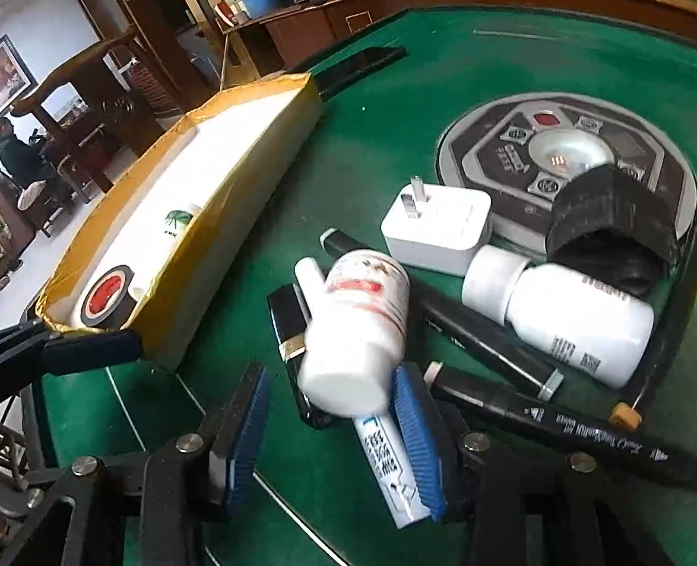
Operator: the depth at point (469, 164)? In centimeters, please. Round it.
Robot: The camera is 23 cm from point (469, 164).
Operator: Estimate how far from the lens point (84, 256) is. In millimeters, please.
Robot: 289 mm, roughly.
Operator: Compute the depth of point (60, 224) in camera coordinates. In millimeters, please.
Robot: About 2884 mm from the camera.
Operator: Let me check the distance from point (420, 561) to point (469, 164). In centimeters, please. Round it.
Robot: About 23 cm, straight-line.
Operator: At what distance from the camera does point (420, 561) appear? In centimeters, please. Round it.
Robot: That's 10 cm.
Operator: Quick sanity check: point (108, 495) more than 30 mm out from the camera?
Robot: yes
